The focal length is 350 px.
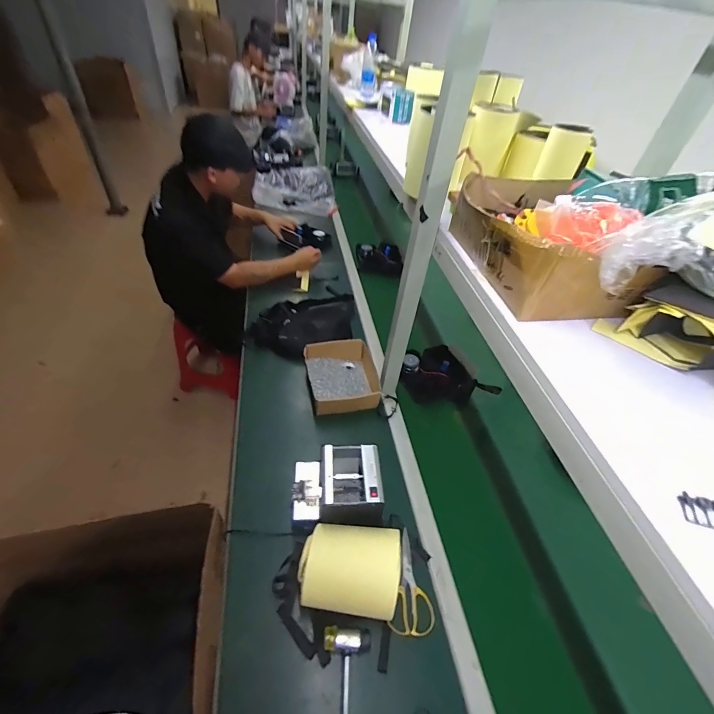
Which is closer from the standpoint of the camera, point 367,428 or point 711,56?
point 711,56

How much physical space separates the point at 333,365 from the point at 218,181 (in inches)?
27.38

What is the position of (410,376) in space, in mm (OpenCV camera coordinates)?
(163, 60, 1083)

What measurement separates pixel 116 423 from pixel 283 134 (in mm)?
2212

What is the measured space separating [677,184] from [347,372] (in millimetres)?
794

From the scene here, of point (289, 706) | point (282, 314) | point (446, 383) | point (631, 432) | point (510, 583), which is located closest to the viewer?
point (631, 432)

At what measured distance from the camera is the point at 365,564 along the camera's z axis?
0.61 m

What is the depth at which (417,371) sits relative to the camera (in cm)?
108.0

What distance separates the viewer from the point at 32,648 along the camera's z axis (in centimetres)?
80.8

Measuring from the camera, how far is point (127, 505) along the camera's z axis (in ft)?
3.63

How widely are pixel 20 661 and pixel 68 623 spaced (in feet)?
0.33

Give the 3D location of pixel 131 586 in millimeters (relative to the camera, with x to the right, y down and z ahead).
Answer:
(-564, 574, 886)

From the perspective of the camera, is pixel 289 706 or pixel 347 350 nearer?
pixel 289 706

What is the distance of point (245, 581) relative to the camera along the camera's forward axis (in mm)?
660

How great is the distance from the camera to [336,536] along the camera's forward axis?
63.8 cm

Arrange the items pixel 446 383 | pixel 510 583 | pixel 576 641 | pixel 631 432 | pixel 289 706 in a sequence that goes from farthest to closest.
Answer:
pixel 446 383, pixel 510 583, pixel 576 641, pixel 289 706, pixel 631 432

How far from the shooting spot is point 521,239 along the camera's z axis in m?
0.46

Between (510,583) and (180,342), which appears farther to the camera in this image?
(180,342)

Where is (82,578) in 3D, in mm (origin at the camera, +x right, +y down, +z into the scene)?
(-662, 535, 853)

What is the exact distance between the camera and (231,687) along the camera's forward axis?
57.6 cm

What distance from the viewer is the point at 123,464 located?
0.98 meters

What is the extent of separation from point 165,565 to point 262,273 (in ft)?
3.12

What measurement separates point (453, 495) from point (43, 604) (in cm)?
102.1
